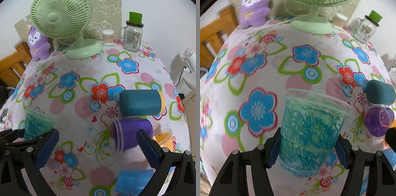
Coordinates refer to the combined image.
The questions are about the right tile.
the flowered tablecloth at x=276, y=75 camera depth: 19.6cm.
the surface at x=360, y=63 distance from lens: 24.0cm.
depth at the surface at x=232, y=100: 17.0cm.
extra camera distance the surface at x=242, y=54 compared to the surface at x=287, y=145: 13.7cm.
